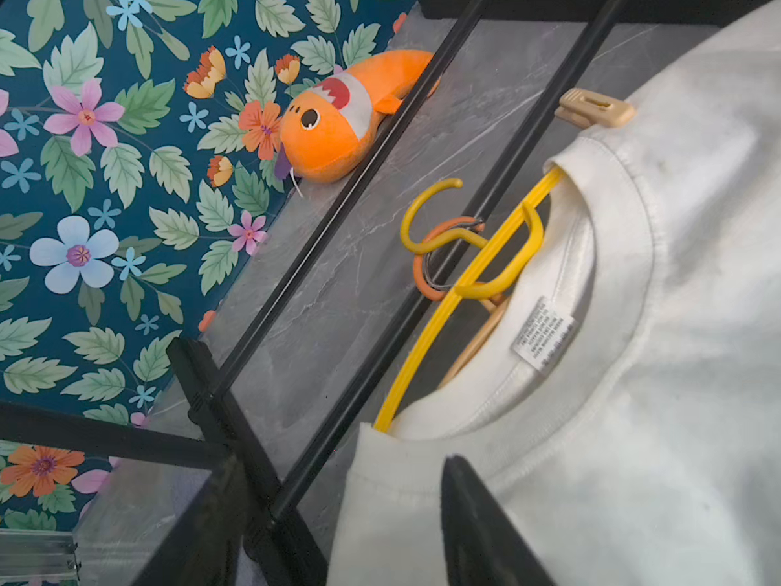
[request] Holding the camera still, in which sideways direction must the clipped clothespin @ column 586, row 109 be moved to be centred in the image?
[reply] left
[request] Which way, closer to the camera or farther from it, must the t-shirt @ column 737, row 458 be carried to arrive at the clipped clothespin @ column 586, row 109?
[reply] farther
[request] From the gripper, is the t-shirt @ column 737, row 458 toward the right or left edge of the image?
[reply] right
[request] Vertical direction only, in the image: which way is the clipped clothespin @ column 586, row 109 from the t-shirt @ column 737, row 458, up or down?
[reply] up
